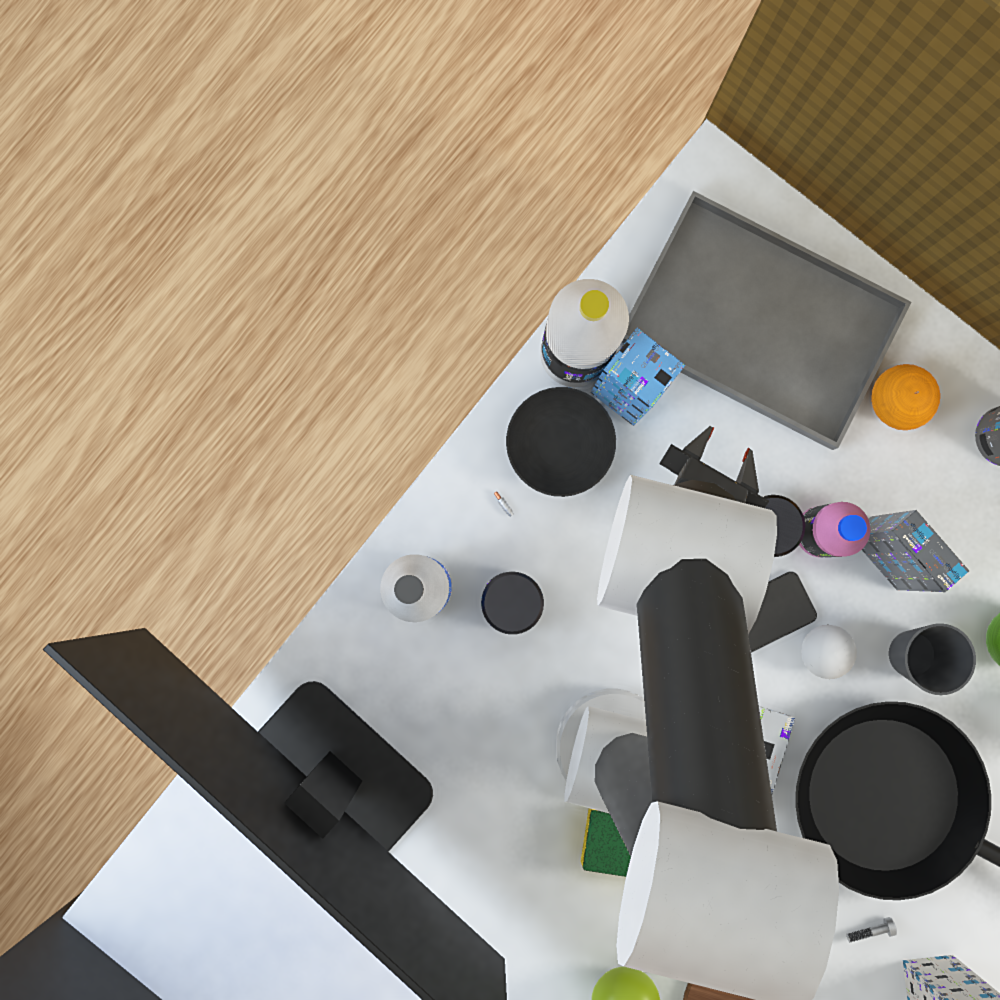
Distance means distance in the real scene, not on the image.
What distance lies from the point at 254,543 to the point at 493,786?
40.70 inches

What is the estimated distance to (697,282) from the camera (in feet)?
5.635

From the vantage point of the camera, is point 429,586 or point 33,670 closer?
point 429,586

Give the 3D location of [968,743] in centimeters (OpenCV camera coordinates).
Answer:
(57.2, 29.7, 165.0)

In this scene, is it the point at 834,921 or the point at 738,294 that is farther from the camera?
the point at 738,294

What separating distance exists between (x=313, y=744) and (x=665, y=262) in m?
0.750

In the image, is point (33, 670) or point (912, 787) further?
point (33, 670)

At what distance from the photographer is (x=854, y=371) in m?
1.714

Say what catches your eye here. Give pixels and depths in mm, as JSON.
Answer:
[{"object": "tray", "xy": [767, 320], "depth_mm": 1716}, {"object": "can", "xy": [512, 603], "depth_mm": 1586}]

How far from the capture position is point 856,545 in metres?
1.584

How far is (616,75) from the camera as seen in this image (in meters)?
2.625

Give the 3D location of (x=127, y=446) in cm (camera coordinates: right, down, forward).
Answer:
(-71.0, -10.2, 257.6)

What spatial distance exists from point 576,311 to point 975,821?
2.657 ft

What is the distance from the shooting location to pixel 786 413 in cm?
171.0

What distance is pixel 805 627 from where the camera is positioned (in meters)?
1.699

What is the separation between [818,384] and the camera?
1.712 meters

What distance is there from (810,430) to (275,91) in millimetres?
1429

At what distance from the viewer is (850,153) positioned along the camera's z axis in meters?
1.612
